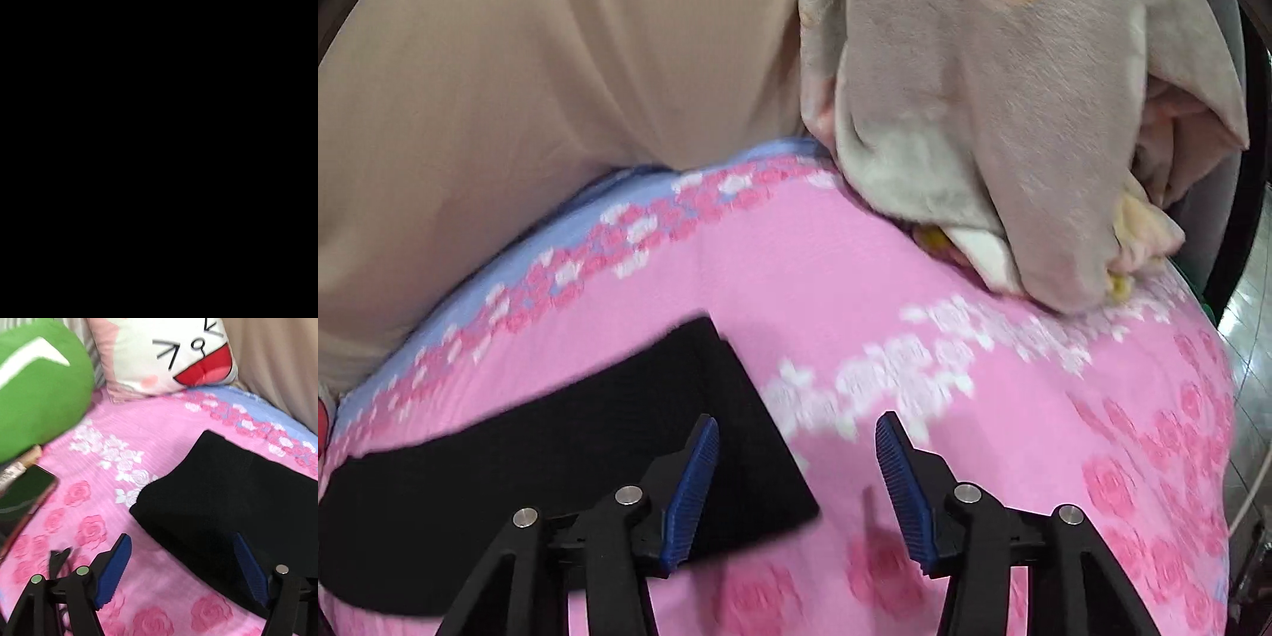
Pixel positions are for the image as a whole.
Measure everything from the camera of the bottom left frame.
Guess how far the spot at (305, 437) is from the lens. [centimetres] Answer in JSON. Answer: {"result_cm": 34.8}
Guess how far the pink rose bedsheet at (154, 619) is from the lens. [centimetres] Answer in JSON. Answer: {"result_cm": 11.4}
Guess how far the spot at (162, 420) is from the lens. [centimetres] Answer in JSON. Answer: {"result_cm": 32.6}
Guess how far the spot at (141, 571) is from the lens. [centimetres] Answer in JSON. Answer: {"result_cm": 14.6}
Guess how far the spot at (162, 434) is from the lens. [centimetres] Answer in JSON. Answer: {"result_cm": 29.3}
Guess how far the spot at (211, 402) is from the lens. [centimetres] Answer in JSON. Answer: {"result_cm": 38.5}
